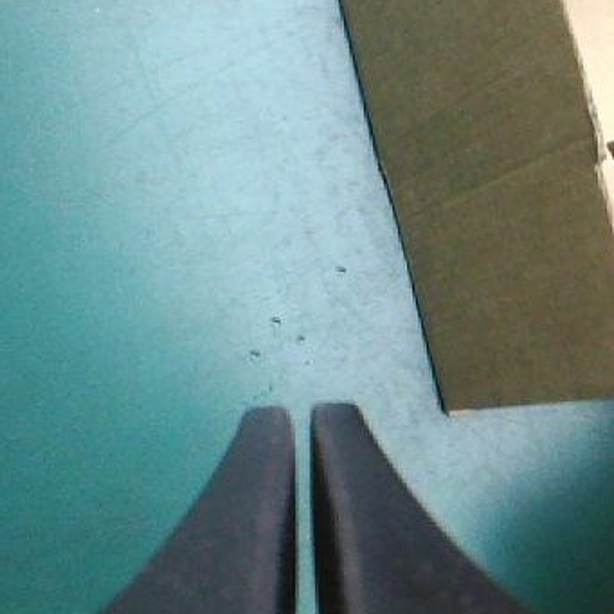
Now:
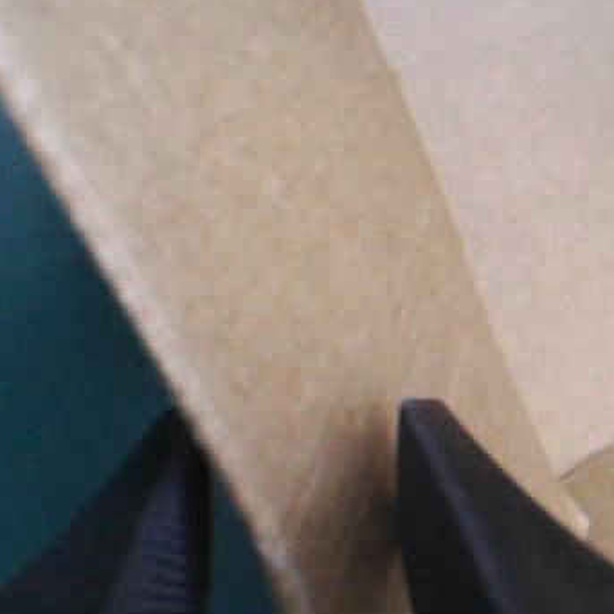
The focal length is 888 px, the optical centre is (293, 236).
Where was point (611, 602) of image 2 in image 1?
on the gripper
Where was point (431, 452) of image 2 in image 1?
on the gripper
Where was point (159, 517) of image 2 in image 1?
on the gripper
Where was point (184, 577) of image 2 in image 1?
on the gripper
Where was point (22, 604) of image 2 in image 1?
on the gripper
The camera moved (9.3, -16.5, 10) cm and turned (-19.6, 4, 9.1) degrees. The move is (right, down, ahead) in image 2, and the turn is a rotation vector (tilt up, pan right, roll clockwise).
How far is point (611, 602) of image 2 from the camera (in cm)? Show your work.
Same point in image 1: it moves with the camera, so can't triangulate
Estimated depth: about 7.2 cm
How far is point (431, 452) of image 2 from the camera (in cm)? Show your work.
Same point in image 1: it moves with the camera, so can't triangulate
Estimated depth: about 9.9 cm
